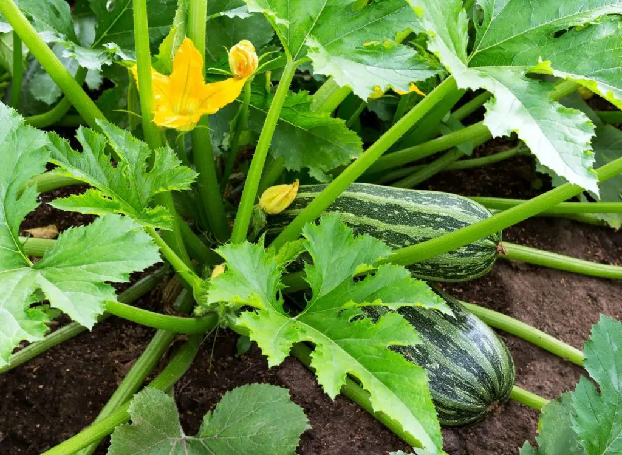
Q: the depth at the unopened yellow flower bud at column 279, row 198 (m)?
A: 1.094
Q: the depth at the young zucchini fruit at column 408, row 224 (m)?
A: 1.139
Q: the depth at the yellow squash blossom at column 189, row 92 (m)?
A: 0.992
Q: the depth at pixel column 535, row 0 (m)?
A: 0.962
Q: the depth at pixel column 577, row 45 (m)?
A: 0.934
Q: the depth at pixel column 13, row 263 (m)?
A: 0.860
